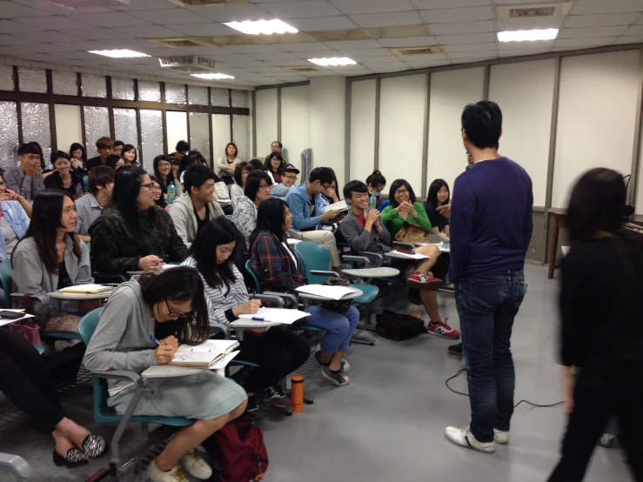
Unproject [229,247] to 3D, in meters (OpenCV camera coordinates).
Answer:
(-0.50, 0.04, 2.79)

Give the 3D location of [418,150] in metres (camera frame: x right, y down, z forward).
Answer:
(1.66, -1.54, 8.77)

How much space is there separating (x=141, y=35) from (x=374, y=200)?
3.38 meters

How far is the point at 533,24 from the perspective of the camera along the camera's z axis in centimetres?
533

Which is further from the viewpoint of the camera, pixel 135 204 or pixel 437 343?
pixel 437 343

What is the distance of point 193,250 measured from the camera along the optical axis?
284cm

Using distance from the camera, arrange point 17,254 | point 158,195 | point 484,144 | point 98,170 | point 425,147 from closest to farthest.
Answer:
point 484,144, point 17,254, point 98,170, point 158,195, point 425,147

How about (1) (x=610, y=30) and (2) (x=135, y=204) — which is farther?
(1) (x=610, y=30)

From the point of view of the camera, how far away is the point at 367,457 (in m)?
2.58

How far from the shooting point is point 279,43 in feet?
21.5

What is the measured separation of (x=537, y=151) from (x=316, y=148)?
4.06m

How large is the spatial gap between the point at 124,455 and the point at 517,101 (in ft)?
22.7

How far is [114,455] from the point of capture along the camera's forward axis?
2.08 metres

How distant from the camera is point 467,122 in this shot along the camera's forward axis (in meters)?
2.35

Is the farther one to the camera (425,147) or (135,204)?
(425,147)

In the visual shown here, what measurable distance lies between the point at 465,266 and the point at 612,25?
4.42 m

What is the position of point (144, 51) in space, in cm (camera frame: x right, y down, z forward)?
(-241, -257, 698)

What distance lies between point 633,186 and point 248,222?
495 centimetres

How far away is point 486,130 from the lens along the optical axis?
2.31m

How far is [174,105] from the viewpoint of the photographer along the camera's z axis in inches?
397

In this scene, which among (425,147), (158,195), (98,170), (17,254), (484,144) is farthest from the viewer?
(425,147)

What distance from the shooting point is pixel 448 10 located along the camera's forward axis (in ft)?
15.9

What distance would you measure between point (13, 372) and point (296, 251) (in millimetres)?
1914
